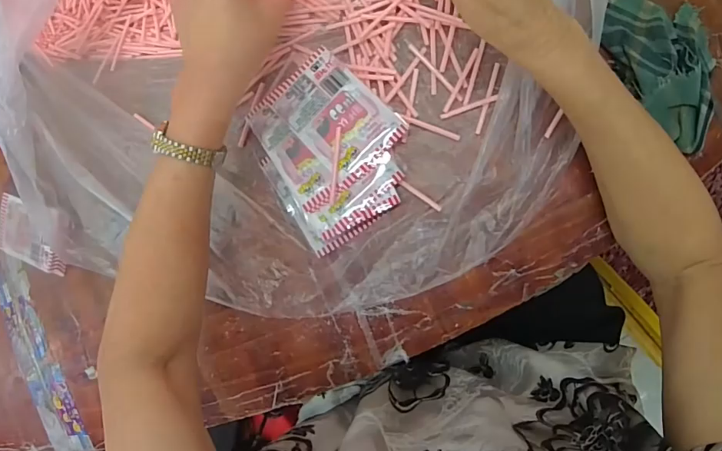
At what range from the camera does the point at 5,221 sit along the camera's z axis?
43.9 centimetres

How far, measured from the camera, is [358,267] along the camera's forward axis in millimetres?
382

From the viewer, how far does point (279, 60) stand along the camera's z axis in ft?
1.281

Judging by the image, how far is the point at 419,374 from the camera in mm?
375

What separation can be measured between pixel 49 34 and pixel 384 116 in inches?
15.77

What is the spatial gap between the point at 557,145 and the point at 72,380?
0.546m

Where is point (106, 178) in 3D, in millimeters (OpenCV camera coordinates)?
(-249, -40, 415)

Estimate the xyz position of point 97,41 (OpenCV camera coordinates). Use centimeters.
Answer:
(-28.0, -19.2, 41.8)

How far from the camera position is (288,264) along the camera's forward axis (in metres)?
0.394

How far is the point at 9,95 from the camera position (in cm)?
30.6

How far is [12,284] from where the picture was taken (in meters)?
0.463

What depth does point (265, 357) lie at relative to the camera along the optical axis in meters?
0.403

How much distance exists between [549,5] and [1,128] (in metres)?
0.446

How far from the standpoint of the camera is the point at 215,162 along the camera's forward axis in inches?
12.92

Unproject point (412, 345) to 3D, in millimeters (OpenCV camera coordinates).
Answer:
(43, 98, 376)
